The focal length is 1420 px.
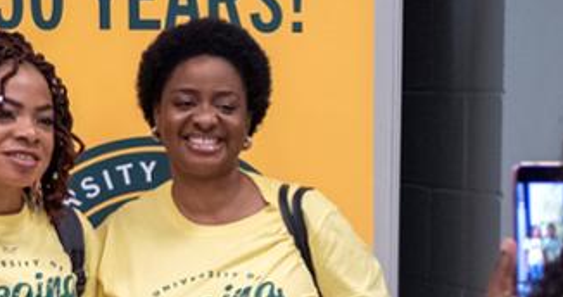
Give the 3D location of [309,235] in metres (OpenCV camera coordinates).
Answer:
(0.05, 0.16, 2.67)

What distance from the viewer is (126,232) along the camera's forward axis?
270 centimetres

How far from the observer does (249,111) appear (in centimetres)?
280

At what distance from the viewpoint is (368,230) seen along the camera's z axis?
3.48 meters

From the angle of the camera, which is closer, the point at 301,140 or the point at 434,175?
the point at 301,140

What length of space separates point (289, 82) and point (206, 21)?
0.60 m

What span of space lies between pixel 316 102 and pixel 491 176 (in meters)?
0.61

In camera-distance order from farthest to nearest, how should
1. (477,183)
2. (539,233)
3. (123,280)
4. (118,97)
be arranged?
(477,183) > (118,97) > (123,280) > (539,233)

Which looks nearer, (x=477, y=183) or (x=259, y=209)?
(x=259, y=209)

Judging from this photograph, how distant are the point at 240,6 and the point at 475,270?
1.05m

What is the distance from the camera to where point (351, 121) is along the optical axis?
3438mm

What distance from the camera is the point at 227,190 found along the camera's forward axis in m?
2.71

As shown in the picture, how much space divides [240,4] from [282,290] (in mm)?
949

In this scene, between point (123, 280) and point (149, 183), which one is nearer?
point (123, 280)

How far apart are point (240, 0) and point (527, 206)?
1.26 meters

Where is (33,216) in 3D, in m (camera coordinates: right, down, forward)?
(-0.45, 0.12, 2.58)

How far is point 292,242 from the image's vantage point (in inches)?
105

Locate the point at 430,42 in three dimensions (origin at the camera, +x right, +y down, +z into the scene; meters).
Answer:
(0.42, -0.30, 3.97)

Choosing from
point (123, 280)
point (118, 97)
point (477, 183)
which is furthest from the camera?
point (477, 183)

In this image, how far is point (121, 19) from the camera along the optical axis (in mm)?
3211

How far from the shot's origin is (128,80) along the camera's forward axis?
322 cm

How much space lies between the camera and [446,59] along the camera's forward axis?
390cm

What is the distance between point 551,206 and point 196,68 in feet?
2.60
